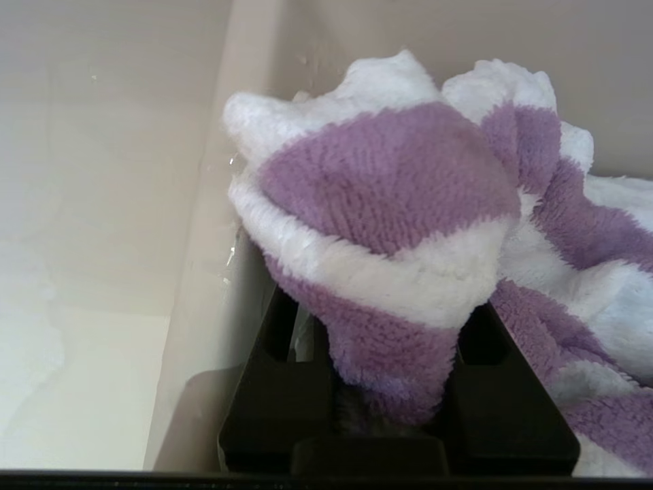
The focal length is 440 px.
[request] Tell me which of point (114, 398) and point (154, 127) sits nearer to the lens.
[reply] point (114, 398)
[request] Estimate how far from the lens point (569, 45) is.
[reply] about 0.162 m
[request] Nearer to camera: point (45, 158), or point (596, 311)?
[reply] point (596, 311)
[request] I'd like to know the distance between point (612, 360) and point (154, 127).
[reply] about 0.208 m
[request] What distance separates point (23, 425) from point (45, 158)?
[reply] about 0.118 m
